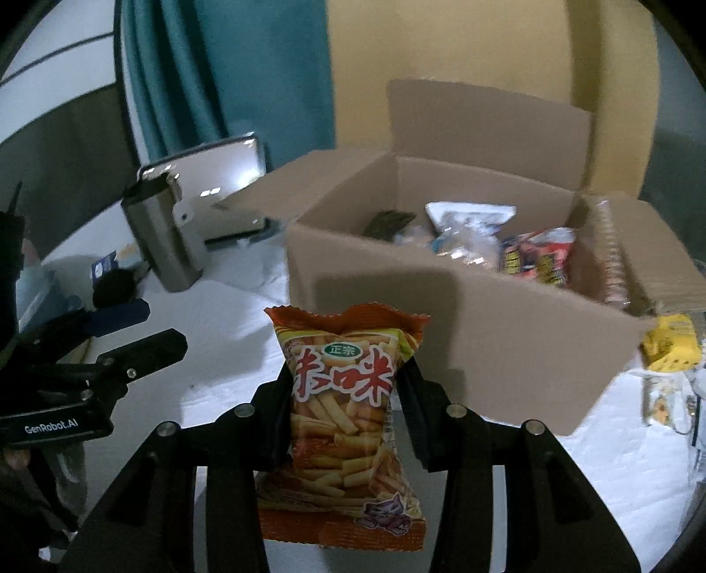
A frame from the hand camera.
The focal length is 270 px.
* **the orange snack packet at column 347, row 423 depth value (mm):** 79
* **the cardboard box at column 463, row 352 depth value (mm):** 168
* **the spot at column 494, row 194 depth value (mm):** 307
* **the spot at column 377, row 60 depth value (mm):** 249
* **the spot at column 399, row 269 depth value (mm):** 158
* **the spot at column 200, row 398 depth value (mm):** 221
